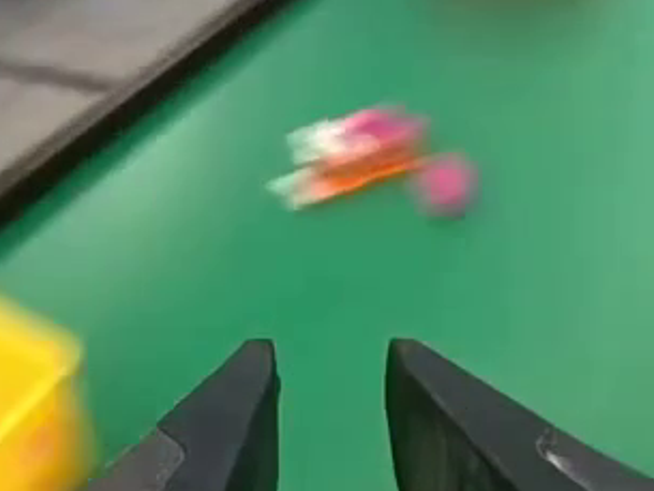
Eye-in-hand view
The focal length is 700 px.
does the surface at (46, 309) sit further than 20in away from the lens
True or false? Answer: False
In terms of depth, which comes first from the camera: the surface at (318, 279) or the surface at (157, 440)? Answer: The surface at (157, 440)
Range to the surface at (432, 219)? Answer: Approximately 12.1in
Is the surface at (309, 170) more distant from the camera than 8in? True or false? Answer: True
